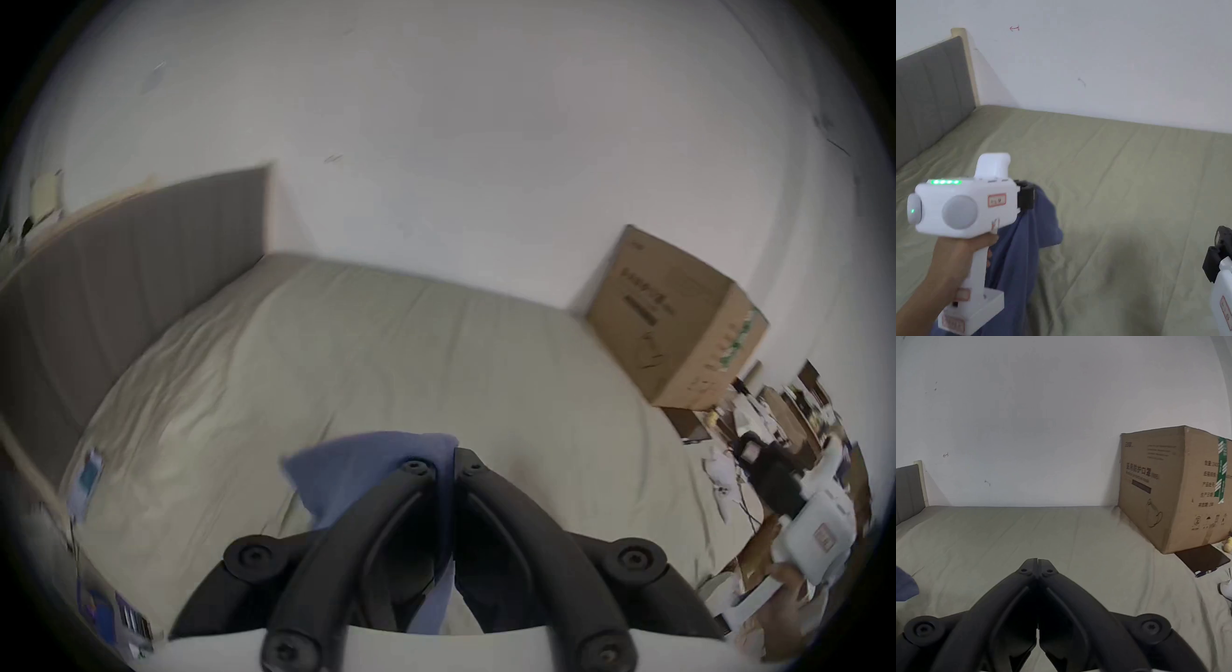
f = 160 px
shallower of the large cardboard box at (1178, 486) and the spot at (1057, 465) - the large cardboard box at (1178, 486)
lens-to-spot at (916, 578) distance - 362 millimetres
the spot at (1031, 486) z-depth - 1088 millimetres
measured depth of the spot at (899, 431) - 811 millimetres
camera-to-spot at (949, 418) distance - 868 millimetres
